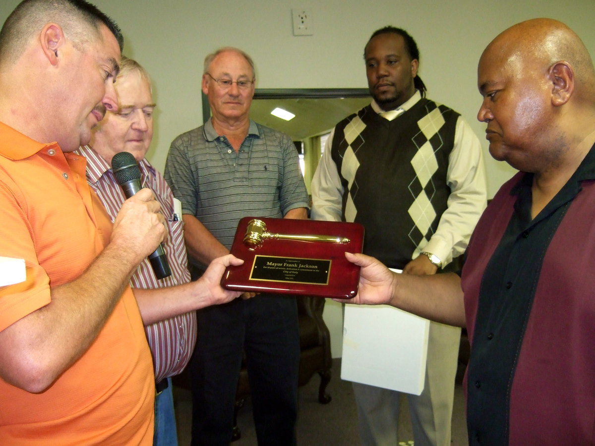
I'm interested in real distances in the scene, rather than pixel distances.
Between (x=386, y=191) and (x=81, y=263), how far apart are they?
1.46 meters

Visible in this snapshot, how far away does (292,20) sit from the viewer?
11.8ft

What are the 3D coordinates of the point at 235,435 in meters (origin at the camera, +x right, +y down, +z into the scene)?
(-0.38, 1.31, 2.84)

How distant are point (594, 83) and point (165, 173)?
5.89 feet

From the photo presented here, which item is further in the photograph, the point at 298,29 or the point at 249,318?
the point at 298,29

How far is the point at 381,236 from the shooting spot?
2105 millimetres

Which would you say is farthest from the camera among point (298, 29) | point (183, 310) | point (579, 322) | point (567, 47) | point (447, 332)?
point (298, 29)

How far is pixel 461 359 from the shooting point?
3.29m

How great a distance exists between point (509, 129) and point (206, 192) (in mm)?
1414

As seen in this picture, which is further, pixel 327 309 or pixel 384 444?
pixel 327 309

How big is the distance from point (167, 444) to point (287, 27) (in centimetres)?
305

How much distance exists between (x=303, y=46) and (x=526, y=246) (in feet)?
9.59

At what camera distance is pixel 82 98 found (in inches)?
40.7

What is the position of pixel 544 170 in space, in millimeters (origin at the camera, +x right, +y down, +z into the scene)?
(647, -137, 1208)

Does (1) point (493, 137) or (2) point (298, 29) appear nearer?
(1) point (493, 137)

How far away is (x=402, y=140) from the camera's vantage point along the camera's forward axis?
2193 millimetres

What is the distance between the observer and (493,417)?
3.62ft

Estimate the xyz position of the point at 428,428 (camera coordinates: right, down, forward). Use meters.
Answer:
(0.59, 0.92, 2.06)

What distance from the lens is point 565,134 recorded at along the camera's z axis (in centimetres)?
114

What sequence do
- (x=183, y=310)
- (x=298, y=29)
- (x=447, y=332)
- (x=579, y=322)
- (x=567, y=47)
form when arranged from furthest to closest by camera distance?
(x=298, y=29) > (x=447, y=332) > (x=183, y=310) > (x=567, y=47) > (x=579, y=322)

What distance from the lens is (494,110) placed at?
1.24 m

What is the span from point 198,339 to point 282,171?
91cm

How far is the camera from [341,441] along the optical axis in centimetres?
276
